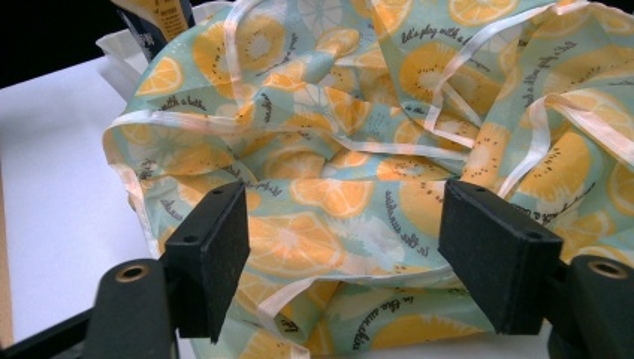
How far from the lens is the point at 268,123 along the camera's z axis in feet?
0.709

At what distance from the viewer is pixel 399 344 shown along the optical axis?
0.459ft

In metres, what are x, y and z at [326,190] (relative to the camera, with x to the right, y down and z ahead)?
(0.006, 0.006, 0.179)

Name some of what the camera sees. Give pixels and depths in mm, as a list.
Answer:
- fabric (335, 187): 178 mm

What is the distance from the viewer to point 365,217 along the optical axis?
0.525 ft

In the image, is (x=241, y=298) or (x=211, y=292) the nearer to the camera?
(x=211, y=292)

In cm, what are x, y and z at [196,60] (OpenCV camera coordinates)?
(-7.4, -7.3, 19.9)

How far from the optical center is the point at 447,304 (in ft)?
0.425

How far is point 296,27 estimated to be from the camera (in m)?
0.237

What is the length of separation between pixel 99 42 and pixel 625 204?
593 millimetres

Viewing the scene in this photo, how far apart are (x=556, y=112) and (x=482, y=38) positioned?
5.6 cm

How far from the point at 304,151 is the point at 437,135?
0.296 ft

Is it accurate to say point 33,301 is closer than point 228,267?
No

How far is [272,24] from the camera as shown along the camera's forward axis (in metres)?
0.229

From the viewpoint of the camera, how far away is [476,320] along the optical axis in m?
0.128

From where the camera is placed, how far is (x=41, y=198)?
0.909 ft

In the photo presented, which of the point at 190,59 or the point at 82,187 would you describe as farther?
the point at 82,187
